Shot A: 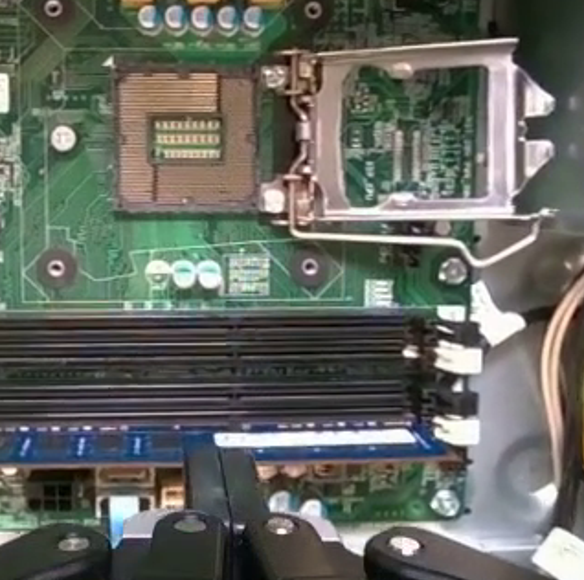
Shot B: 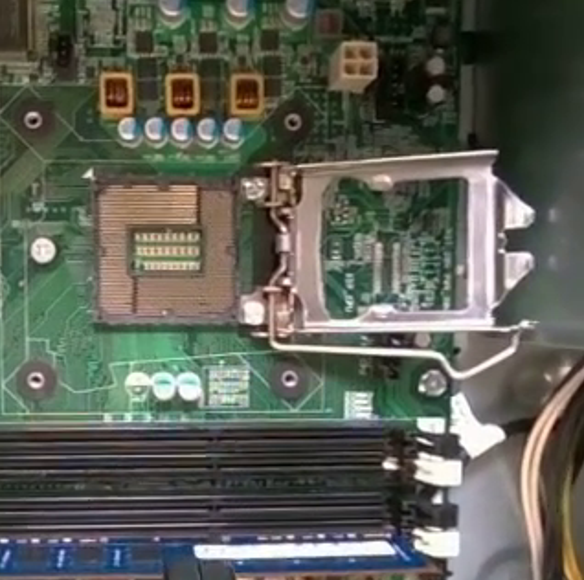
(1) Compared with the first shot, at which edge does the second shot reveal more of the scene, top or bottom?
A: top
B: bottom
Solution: A
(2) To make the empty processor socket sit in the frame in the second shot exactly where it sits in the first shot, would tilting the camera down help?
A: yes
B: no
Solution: A
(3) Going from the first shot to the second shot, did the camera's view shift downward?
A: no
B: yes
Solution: A
